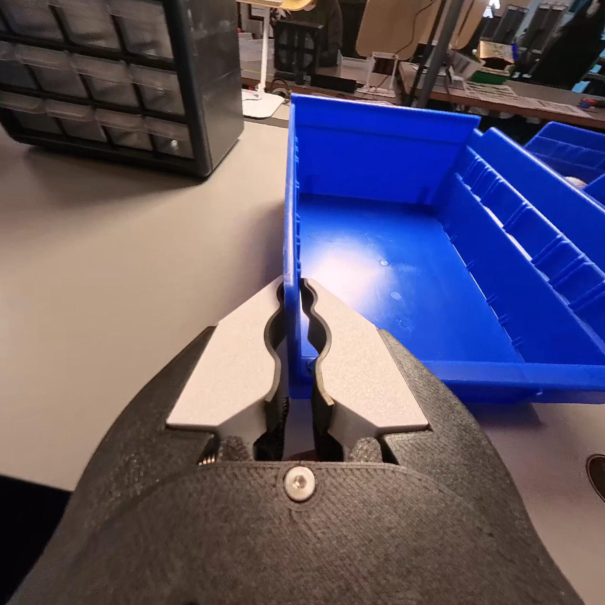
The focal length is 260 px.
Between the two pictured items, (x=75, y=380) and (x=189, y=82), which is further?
(x=189, y=82)

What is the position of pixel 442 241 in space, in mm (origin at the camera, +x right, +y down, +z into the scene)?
(164, -71, 307)

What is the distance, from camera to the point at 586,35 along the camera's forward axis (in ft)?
8.01

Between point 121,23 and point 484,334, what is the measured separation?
0.44 meters

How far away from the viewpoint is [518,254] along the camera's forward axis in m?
0.23

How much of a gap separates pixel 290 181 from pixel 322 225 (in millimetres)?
141

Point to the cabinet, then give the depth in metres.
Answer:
(100,79), 0.285 metres

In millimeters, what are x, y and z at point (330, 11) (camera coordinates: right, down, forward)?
(163, -1710, 1546)

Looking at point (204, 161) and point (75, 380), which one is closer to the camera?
point (75, 380)

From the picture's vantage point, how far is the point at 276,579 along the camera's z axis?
3.9 centimetres

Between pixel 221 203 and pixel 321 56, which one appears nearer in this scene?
pixel 221 203

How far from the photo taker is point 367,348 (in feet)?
0.29

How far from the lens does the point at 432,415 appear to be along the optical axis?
6.8 centimetres

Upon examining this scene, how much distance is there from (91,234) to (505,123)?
7.073 feet

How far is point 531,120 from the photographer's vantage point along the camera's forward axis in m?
1.52

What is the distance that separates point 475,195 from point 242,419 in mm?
327

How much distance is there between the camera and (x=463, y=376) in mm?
130

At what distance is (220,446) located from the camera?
6.1 cm
